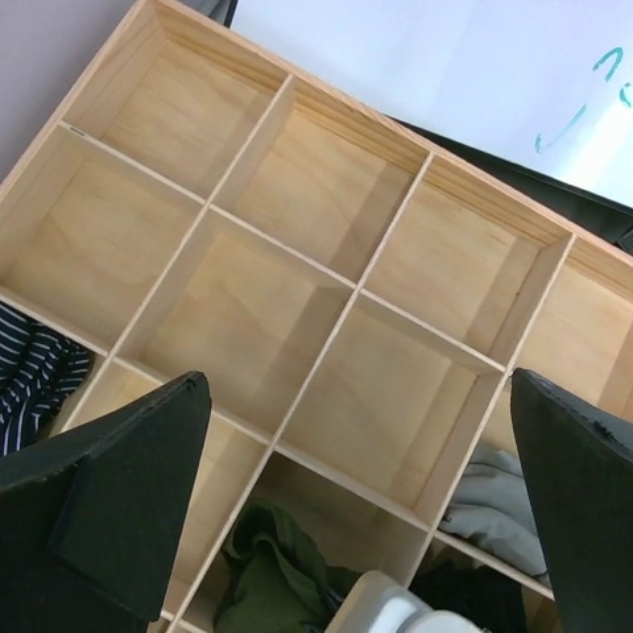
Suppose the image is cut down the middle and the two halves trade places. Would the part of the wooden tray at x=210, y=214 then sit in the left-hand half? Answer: No
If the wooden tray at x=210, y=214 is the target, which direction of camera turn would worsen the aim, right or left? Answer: Right
